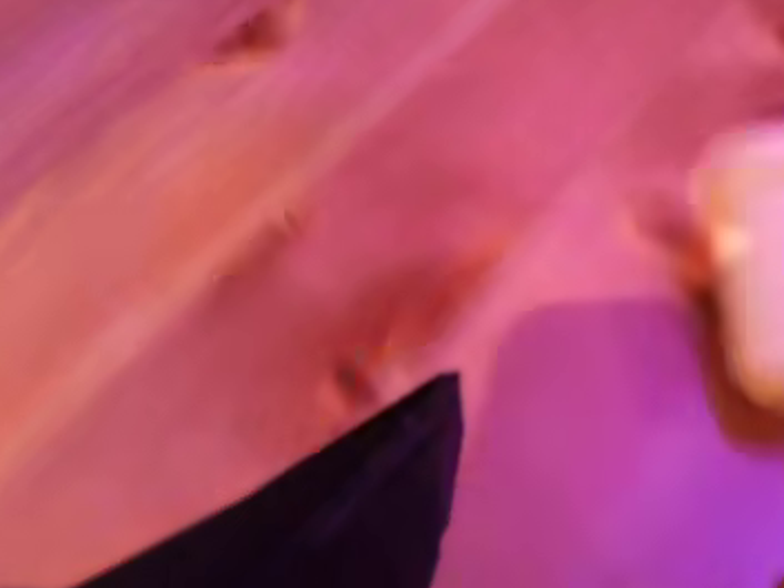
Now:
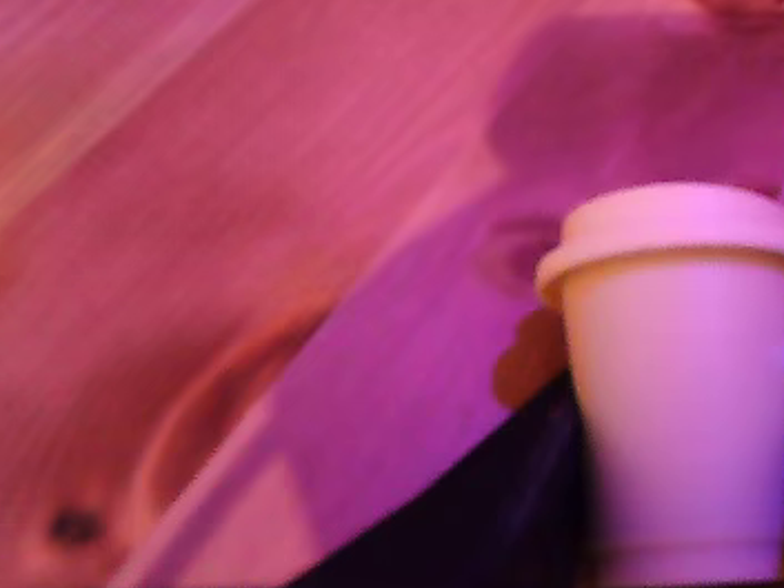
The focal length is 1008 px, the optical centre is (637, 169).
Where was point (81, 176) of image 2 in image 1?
[351, 159]
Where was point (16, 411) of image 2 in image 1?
[316, 303]
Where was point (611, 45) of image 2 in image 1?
[714, 73]
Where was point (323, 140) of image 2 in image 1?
[508, 138]
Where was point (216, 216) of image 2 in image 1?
[438, 186]
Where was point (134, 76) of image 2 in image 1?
[384, 94]
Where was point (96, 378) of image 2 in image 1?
[364, 285]
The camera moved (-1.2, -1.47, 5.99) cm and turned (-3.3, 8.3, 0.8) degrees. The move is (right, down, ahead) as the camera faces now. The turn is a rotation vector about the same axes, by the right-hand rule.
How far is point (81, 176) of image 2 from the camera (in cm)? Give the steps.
Match in image 1: (351, 159)
Lens distortion: small
With the camera's turn undone = (351, 159) rotated by (3.3, -8.3, -0.8) degrees = (184, 104)
Disparity in x = 184 − 81 = 103 px
Pixels from centre = 184 − 637 = -453 px
Depth = (focal length × move right − pixels from centre × move ahead) / disparity = (1008 × (-1.2) − (-453) × 5.99) / 103 = (-1209.6 − (-2713.47)) / 103 = 1503.87 / 103 = 14.6 cm
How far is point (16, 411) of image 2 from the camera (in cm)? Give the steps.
Match in image 1: (316, 303)
Lens distortion: small
With the camera's turn undone = (316, 303) rotated by (3.3, -8.3, -0.8) degrees = (150, 256)
Disparity in y = 256 − 411 = -155 px
Pixels from centre = 256 − 169 = 87 px
Depth = (focal length × move down − pixels from centre × move ahead) / disparity = (1008 × (-1.47) − 87 × 5.99) / (-155) = (-1481.76 − 521.13) / (-155) = -2002.89 / (-155) = 12.9 cm
